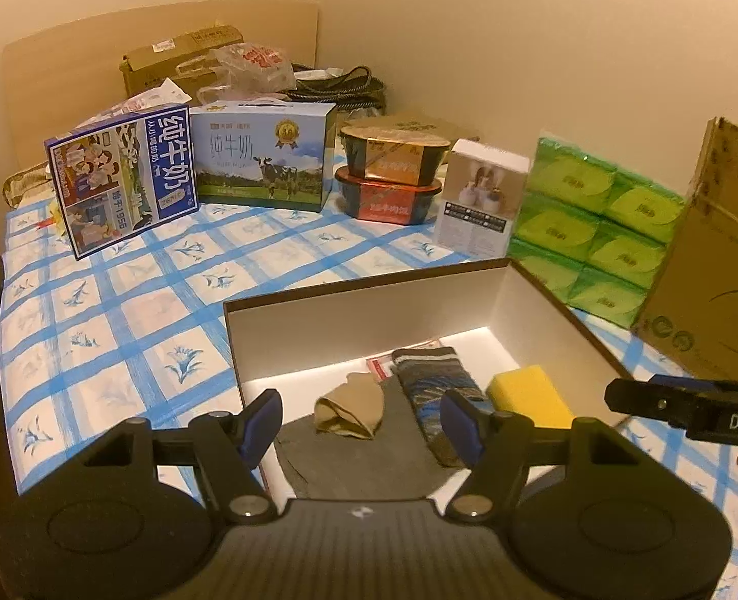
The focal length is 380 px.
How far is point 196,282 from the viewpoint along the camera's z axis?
52.4cm

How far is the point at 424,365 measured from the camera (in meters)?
0.404

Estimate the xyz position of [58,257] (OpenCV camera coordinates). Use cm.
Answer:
(-57.6, -8.1, 53.2)

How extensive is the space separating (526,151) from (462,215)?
2.095 ft

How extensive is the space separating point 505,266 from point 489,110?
882 millimetres

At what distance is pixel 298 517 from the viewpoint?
0.056 metres

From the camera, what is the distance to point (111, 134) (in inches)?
19.29

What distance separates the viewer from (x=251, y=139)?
65.0 cm

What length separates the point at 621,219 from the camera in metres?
0.480

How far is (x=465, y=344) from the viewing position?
1.580 ft

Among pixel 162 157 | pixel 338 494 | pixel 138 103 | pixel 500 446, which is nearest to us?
pixel 500 446

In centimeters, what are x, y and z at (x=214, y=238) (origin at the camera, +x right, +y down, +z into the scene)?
(-27.1, -11.0, 62.8)

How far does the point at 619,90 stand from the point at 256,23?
1336 mm

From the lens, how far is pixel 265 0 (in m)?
1.158

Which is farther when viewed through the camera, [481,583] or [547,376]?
[547,376]

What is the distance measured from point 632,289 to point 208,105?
2.854 ft

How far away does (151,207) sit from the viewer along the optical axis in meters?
0.617

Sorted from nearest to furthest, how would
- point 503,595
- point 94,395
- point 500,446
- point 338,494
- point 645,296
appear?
point 503,595
point 500,446
point 338,494
point 94,395
point 645,296

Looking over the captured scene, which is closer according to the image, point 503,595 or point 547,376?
point 503,595

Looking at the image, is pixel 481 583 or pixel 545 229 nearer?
pixel 481 583

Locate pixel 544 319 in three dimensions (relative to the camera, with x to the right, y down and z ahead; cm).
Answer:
(20.5, 2.2, 41.0)

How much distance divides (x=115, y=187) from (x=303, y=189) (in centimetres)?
35.9

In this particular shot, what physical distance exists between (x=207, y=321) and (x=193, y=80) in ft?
2.859
